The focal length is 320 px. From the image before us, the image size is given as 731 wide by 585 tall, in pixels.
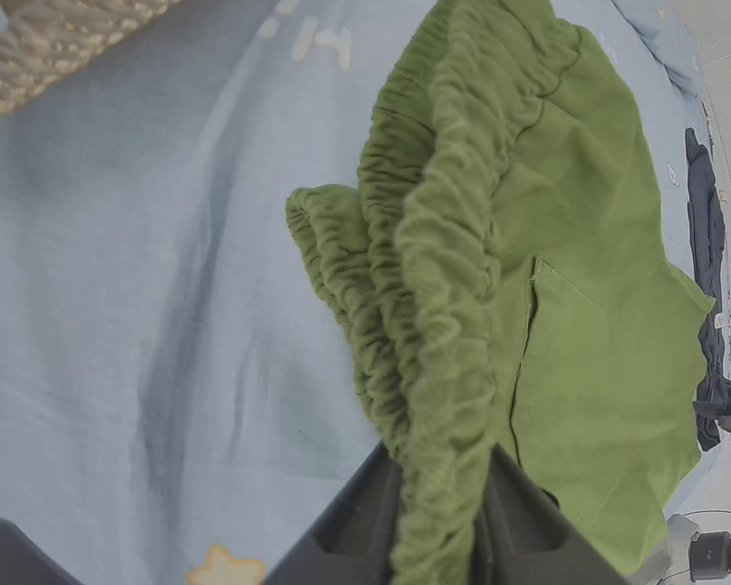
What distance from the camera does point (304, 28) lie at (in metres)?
0.124

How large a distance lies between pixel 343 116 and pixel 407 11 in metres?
0.097

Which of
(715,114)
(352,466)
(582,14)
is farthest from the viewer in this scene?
(715,114)

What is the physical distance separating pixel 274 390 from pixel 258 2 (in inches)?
6.82

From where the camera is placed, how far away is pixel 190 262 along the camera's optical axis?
11.3cm

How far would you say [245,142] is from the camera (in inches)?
4.69

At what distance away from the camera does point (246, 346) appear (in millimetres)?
120

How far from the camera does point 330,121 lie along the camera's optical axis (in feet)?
0.434

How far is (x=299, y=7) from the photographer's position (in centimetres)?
12.2

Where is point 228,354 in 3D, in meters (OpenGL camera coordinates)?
(-0.052, -0.023, -0.118)

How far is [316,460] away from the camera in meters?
0.128

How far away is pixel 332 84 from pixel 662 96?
66.8 centimetres

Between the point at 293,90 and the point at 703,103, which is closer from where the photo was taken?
the point at 293,90

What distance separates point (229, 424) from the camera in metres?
0.117

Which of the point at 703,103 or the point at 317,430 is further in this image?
the point at 703,103

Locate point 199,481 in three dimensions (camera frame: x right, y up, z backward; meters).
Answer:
(-0.067, -0.073, -0.111)

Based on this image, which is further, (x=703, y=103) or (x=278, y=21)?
(x=703, y=103)

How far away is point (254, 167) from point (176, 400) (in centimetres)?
9.3

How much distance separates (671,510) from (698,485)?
20.2 cm

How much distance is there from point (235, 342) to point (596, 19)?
0.557 metres

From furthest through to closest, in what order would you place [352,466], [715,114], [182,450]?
[715,114] > [352,466] > [182,450]

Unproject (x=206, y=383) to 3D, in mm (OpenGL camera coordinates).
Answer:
(-60, -34, -114)

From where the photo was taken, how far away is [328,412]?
0.131 m
